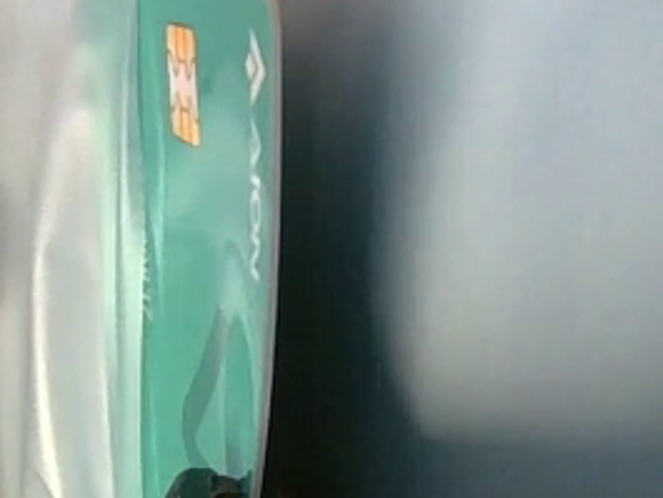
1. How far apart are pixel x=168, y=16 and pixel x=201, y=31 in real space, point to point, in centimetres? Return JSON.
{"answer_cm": 0.5}
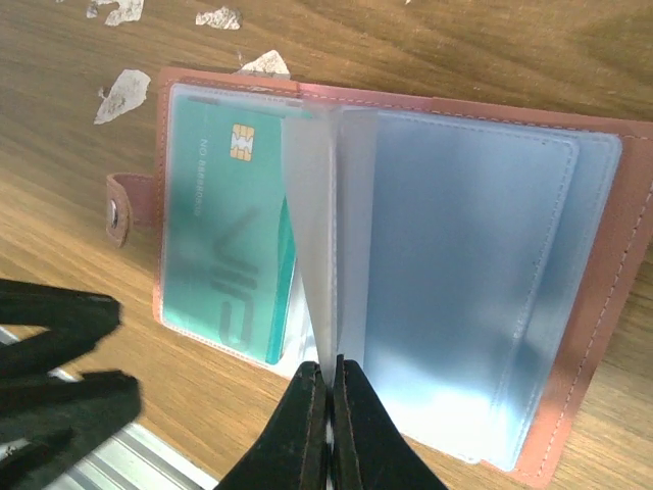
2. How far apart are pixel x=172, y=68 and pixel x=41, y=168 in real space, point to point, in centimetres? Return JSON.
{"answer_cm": 9.8}
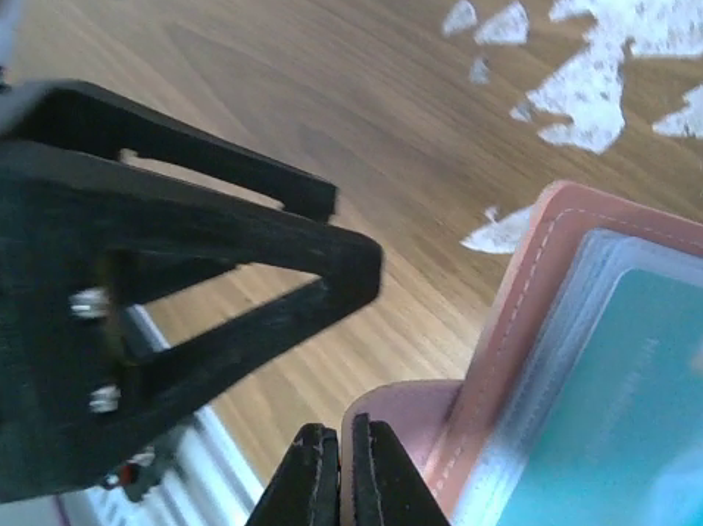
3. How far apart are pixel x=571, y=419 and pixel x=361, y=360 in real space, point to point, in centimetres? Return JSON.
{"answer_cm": 12.4}
